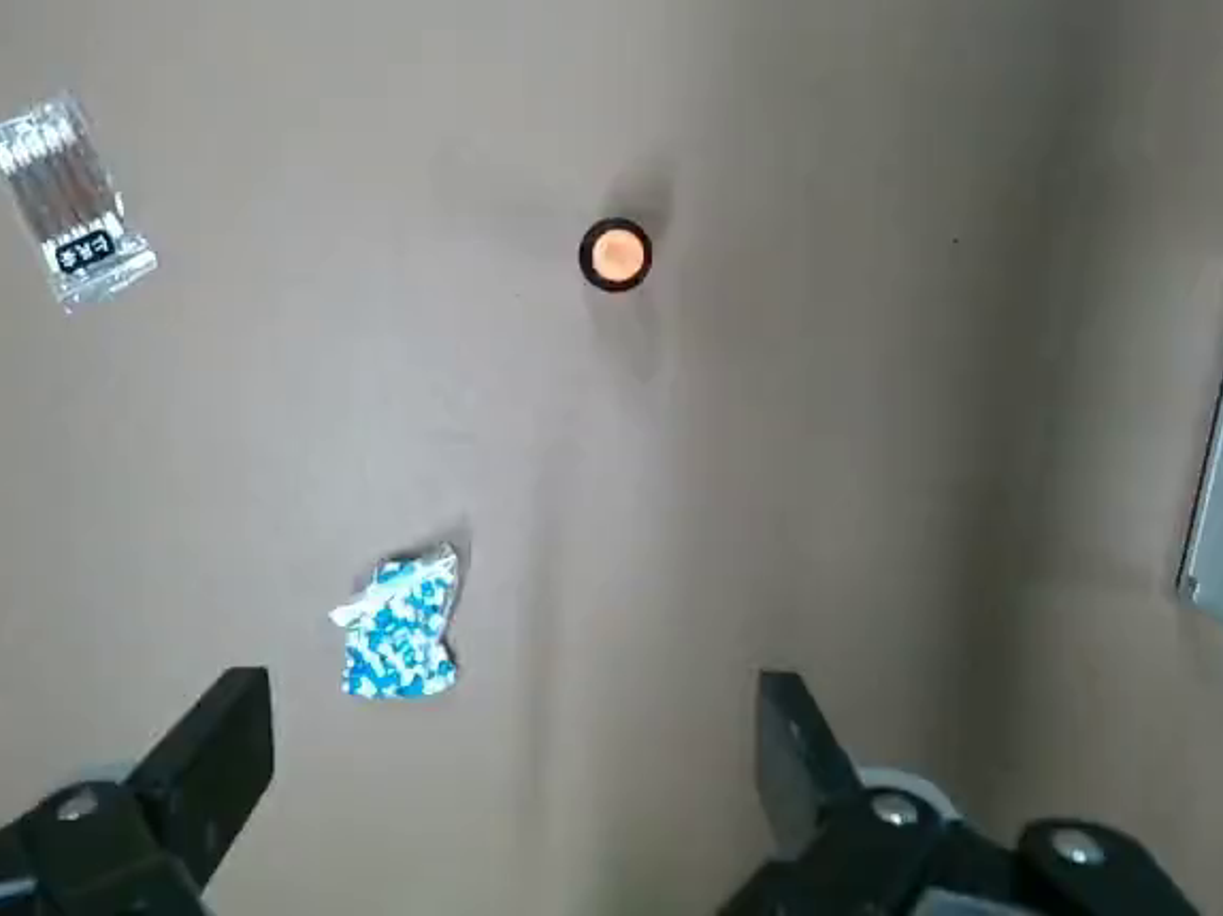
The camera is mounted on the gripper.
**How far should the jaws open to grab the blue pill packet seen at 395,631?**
9 cm

